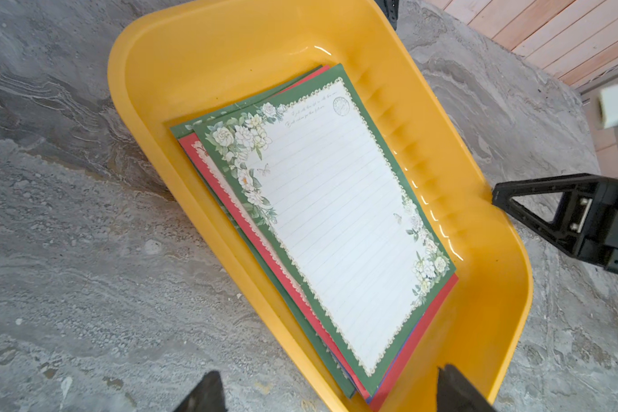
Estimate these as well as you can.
Prompt: Along the approach direction, how far must the gripper still advance to reach the yellow tray at (212, 50)? Give it in inches. Leave out the unit.
Response: 7.5

Prompt: What move in the plane normal to the approach direction makes the tool tip face the yellow tray at (212, 50) head-on? Give it in inches. Leave out the unit. Positive means left and up.
Response: [+3.5, +3.4]

